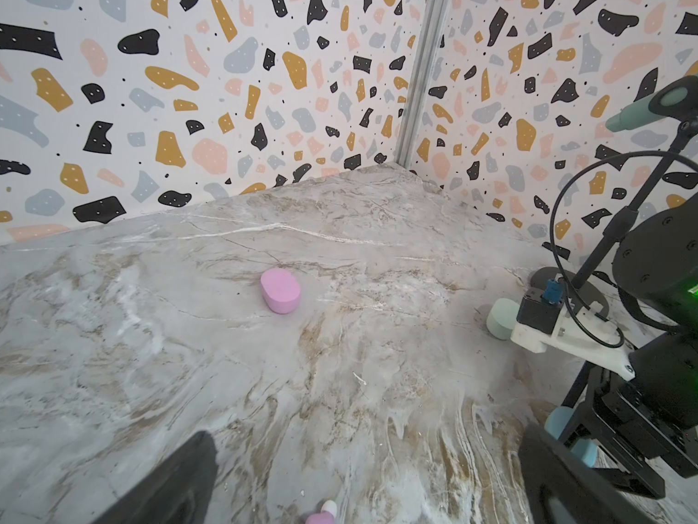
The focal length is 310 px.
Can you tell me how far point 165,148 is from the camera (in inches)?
19.52

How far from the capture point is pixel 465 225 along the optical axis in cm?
61.2

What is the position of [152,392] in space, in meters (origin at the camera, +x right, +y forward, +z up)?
(-0.178, 0.287, -0.112)

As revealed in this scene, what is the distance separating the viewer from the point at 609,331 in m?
0.25

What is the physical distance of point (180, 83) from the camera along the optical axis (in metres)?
0.47

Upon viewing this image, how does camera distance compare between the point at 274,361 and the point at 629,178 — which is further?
the point at 629,178

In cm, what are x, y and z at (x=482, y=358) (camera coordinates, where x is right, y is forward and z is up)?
(16.4, 36.5, -11.1)

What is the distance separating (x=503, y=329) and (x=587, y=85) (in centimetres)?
46.9

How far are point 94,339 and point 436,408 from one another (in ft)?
1.16

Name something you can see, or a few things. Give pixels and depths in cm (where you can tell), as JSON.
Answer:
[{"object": "pink earbud", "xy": [319, 519]}, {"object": "mint charging case", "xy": [500, 319], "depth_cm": 38.6}]

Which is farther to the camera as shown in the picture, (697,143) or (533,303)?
(697,143)

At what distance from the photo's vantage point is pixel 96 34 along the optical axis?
38.9 centimetres

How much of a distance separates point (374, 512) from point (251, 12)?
0.61 meters

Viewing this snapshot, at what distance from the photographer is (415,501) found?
244mm

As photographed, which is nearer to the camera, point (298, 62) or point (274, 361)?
point (274, 361)

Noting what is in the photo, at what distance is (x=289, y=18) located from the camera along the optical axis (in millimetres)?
516

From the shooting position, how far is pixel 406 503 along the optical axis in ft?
0.80

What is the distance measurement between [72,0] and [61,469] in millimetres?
441
